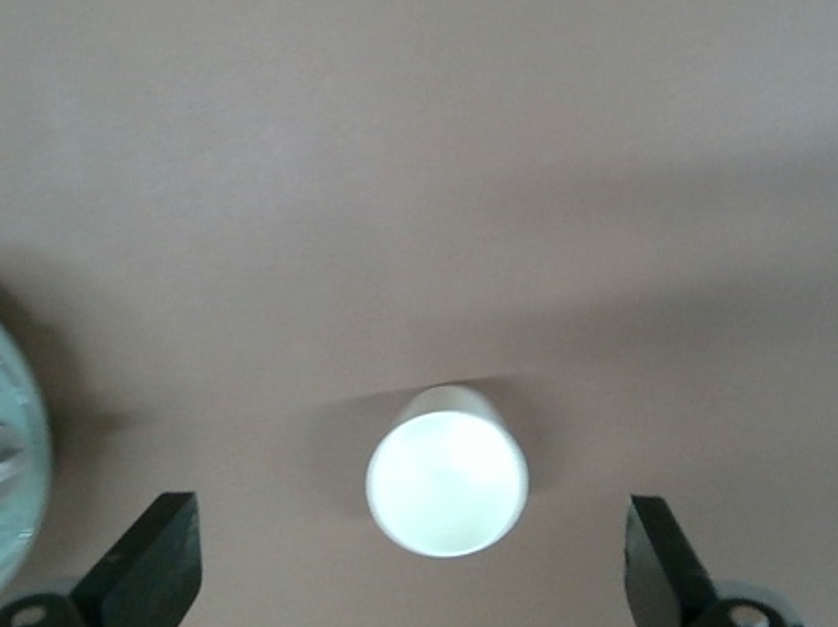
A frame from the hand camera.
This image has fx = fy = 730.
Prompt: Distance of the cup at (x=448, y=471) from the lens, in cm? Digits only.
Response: 36.0

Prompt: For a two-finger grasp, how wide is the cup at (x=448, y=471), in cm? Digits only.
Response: 7.9

